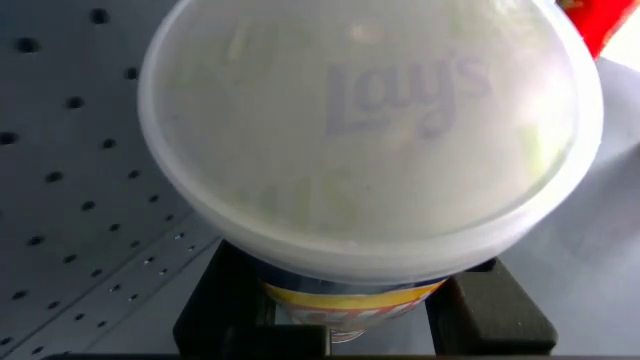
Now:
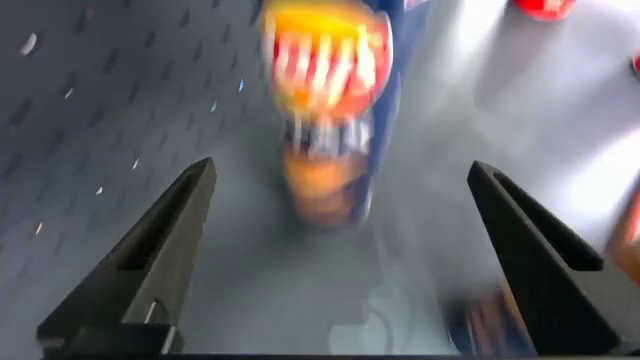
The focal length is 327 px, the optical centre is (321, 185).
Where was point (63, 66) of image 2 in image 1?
[34, 219]
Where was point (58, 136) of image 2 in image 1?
[24, 288]
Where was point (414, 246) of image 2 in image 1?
out of view
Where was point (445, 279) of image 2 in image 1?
out of view
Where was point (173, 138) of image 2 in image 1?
[163, 259]
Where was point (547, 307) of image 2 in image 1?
on the gripper
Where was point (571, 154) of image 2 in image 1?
[607, 267]
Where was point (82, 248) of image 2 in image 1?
out of view
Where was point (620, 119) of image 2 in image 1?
out of view
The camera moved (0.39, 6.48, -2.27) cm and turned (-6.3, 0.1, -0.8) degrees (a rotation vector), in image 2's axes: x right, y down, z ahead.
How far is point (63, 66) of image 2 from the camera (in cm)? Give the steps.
Match in image 1: (34, 219)
Lens distortion: small
Corrected for the turn = (34, 219) rotated by (6.3, -0.1, 0.8) degrees = (34, 179)
Shift in y = 179 - 66 = 113 px
Pixels from centre = 179 - 185 = -6 px
Depth = (focal length * move down - pixels from centre * move ahead) / shift = (327 * 6.48 - (-6) * (-2.27)) / 113 = (2118.96 - 13.62) / 113 = 2105.34 / 113 = 18.6 cm
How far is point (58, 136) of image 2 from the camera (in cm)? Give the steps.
Match in image 1: (24, 288)
Lens distortion: small
Corrected for the turn = (24, 288) rotated by (6.3, -0.1, 0.8) degrees = (30, 246)
Shift in y = 246 - 136 = 110 px
Pixels from centre = 246 - 185 = 61 px
Depth = (focal length * move down - pixels from centre * move ahead) / shift = (327 * 6.48 - 61 * (-2.27)) / 110 = (2118.96 - (-138.47)) / 110 = 2257.43 / 110 = 20.5 cm
